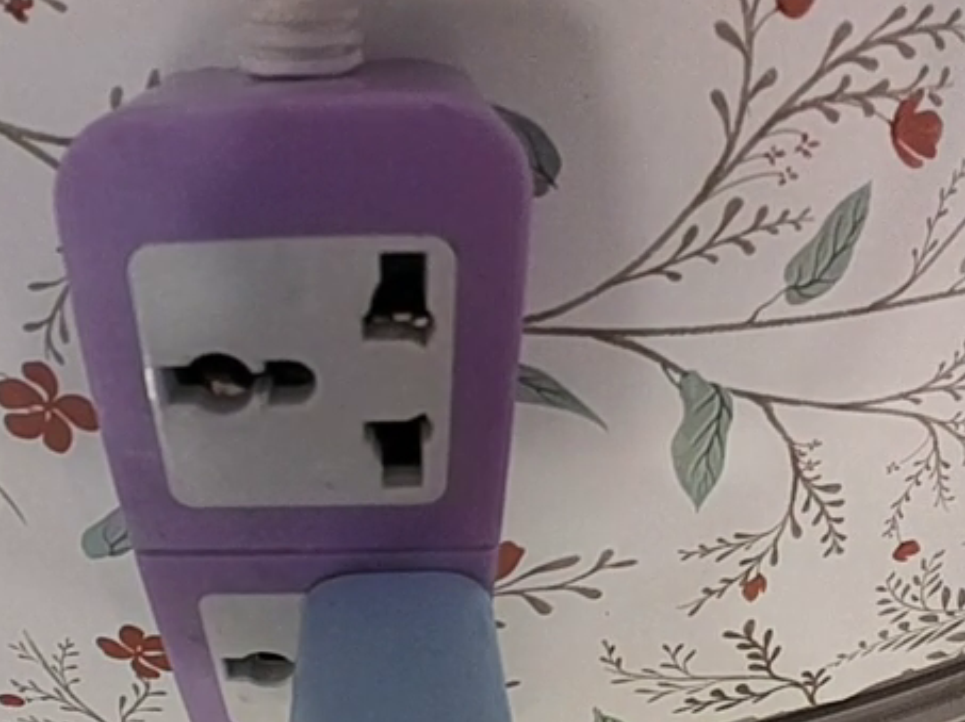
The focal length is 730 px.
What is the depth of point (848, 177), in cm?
9.8
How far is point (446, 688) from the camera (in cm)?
8.0
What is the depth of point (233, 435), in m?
0.082
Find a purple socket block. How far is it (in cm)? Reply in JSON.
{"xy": [395, 148], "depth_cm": 6.6}
